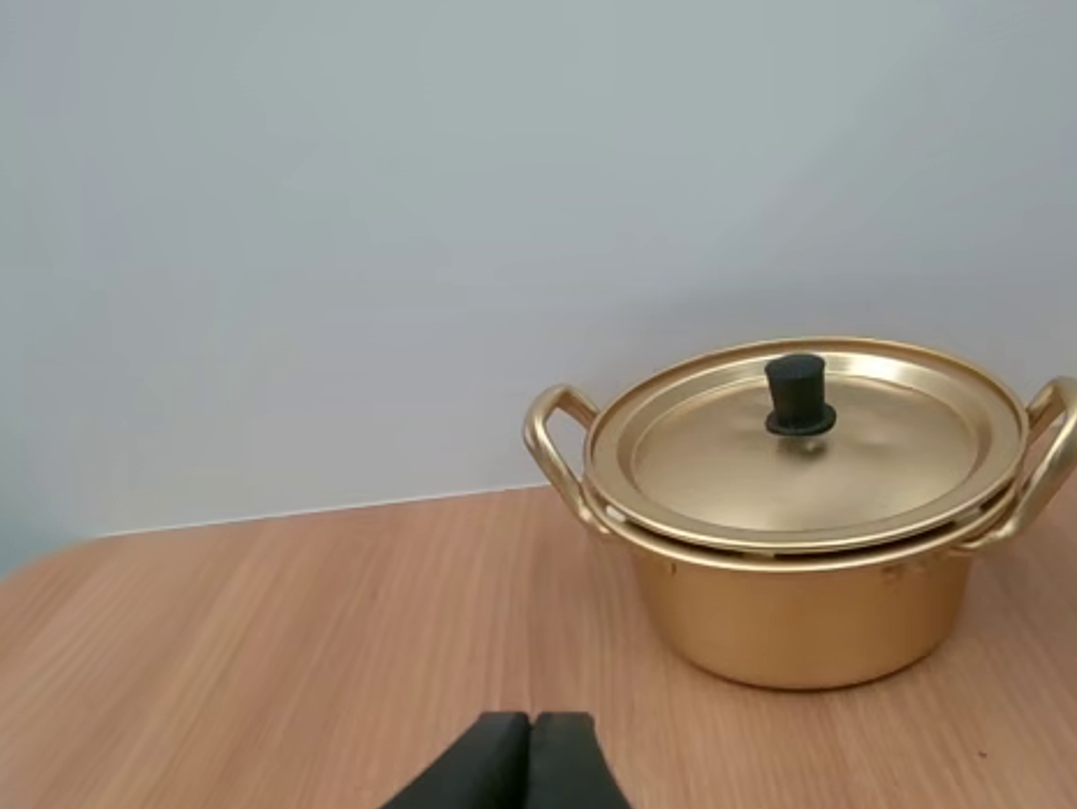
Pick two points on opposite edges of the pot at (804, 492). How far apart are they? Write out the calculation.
True size ≈ 16.8 cm
Edge pixels: (573, 513), (1038, 513)
Size in pixels = 1038 - 573 = 465 px
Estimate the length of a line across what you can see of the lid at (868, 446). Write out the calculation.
True size ≈ 16.4 cm
Edge pixels: (587, 446), (1024, 446)
Size in pixels = 1024 - 587 = 437 px
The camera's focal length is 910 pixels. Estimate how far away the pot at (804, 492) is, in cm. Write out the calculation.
Distance = focal length · true size / size in pixels = 910 · 16.8 / 465 = 32.9 cm
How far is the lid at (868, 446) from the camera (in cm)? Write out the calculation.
Distance = focal length · true size / size in pixels = 910 · 16.4 / 437 = 34.2 cm
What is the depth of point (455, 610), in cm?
40.9
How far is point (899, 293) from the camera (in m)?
0.459
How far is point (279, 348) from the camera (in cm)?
46.2
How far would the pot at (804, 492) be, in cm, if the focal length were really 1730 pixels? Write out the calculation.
Distance = focal length · true size / size in pixels = 1730 · 16.8 / 465 = 62.5 cm
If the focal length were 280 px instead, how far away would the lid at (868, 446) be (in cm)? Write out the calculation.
Distance = focal length · true size / size in pixels = 280 · 16.4 / 437 = 10.5 cm
